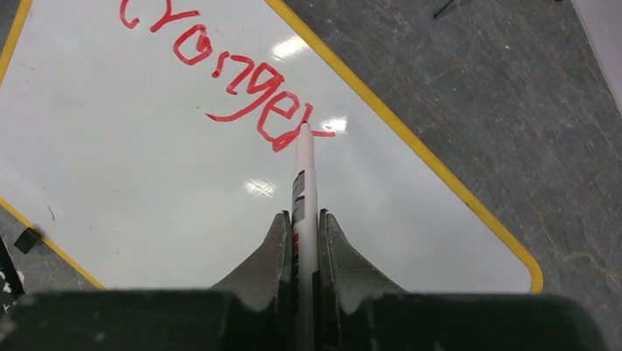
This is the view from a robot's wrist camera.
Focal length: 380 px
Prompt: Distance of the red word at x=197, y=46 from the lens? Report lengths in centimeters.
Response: 21.6 cm.

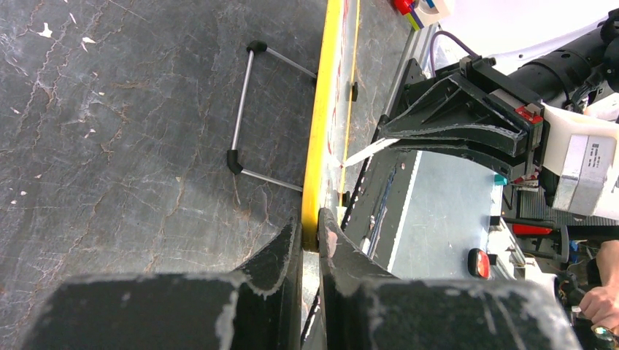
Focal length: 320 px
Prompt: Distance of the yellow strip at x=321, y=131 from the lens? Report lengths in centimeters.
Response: 12.4 cm.

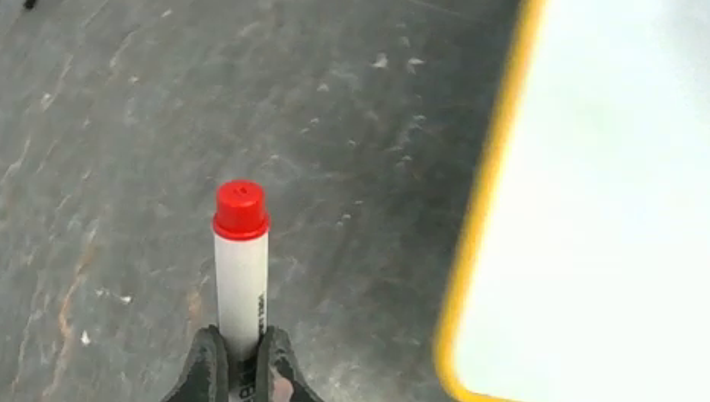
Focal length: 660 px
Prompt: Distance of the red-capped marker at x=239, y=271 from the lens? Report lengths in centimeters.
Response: 12.0 cm.

